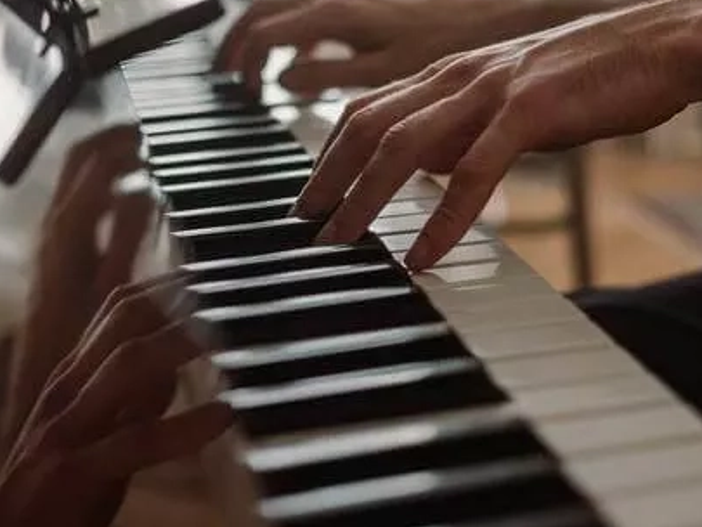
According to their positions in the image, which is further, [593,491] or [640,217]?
[640,217]

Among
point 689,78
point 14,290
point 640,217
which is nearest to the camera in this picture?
point 689,78

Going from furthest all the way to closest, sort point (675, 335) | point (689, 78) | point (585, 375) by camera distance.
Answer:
point (675, 335)
point (689, 78)
point (585, 375)

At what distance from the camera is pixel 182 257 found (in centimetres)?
65

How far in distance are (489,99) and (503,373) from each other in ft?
0.52

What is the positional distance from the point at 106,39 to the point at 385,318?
1.09 ft

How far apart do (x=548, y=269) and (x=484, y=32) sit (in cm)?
180

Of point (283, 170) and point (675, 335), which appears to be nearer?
point (283, 170)

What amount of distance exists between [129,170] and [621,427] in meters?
0.46

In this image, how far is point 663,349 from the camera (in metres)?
0.95

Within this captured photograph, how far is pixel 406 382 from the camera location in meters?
0.50

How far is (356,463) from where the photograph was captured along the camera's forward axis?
45cm

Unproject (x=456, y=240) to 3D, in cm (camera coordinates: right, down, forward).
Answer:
(5, -1, 62)

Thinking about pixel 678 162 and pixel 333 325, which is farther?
pixel 678 162

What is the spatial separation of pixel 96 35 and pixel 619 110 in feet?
1.12

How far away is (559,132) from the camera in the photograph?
61 cm

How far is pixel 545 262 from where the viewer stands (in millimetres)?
2912

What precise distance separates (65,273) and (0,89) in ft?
0.75

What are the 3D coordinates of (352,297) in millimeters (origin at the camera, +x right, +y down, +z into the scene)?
(1, 14, 581)

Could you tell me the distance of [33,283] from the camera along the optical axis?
76 cm

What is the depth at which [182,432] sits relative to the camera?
1.74 ft

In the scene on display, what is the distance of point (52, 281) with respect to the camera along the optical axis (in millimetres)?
766

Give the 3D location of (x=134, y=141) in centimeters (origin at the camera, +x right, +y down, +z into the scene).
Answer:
(-14, -8, 88)
